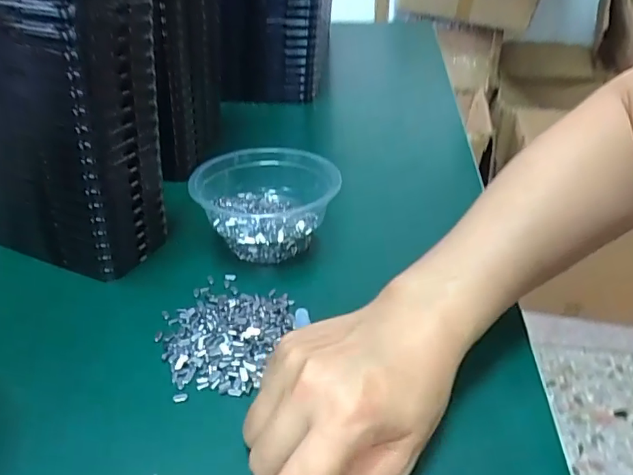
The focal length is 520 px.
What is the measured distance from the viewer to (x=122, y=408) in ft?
1.00

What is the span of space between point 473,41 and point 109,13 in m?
2.10

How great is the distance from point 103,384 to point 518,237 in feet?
0.85

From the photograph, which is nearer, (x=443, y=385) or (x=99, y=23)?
(x=443, y=385)

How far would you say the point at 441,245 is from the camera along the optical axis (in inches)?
12.07

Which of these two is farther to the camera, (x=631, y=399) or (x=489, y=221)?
(x=631, y=399)

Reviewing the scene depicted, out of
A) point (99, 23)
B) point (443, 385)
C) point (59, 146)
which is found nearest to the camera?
point (443, 385)

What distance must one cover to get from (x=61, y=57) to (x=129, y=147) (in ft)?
0.23

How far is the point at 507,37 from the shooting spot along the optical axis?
2.15 meters

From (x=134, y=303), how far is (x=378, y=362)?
19.1cm

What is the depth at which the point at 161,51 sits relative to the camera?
16.86 inches

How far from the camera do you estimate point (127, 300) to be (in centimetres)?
35.1

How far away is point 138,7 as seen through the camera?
0.32 meters

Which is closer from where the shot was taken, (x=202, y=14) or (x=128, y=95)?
(x=128, y=95)

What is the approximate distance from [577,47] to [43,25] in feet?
9.01

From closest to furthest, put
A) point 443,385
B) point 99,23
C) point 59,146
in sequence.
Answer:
1. point 443,385
2. point 99,23
3. point 59,146

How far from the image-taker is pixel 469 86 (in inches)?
79.64

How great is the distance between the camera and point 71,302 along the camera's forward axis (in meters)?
0.35

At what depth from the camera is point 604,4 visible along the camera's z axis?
2.47 metres

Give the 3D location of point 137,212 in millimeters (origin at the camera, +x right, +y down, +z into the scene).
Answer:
(-130, -18, 370)

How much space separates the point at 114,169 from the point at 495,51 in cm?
196.6

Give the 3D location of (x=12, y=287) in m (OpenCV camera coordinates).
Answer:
(-0.224, 0.037, 0.368)

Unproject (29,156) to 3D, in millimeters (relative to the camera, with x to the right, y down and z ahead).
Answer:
(-196, -55, 345)
